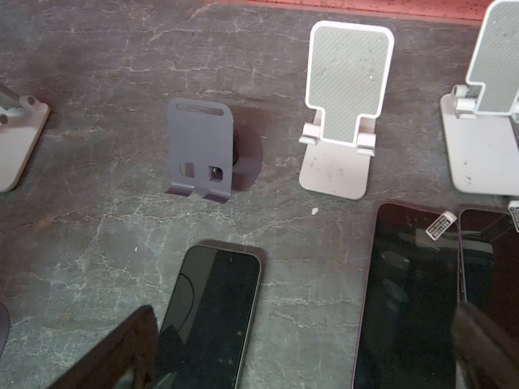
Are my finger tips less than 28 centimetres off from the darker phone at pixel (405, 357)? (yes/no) yes
